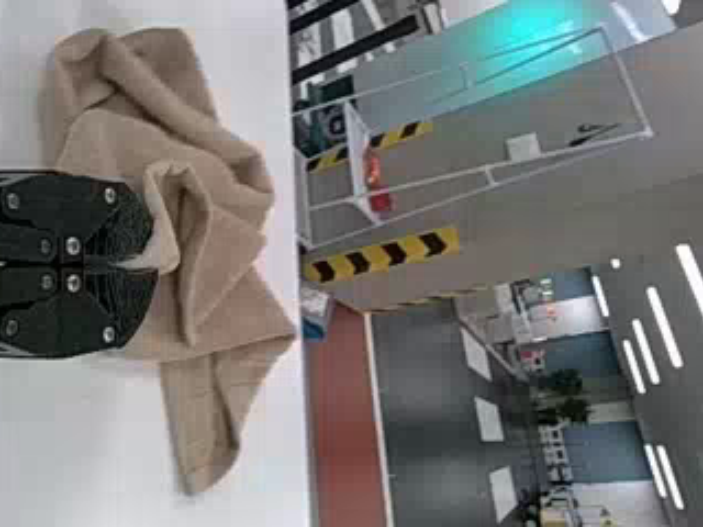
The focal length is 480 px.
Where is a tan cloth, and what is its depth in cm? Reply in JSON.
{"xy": [137, 130], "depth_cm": 35.3}
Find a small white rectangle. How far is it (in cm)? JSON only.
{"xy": [501, 501], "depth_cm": 593.3}
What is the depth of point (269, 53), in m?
0.731
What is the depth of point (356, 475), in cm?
258.0
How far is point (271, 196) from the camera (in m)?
0.453
